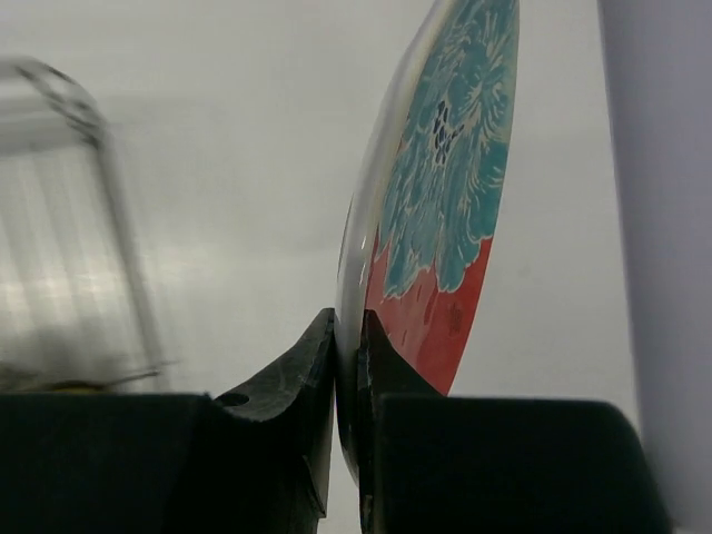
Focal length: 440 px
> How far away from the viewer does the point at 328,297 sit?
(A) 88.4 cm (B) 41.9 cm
B
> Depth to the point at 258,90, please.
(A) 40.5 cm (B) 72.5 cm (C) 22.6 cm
A
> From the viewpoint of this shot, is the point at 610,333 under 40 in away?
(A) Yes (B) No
A
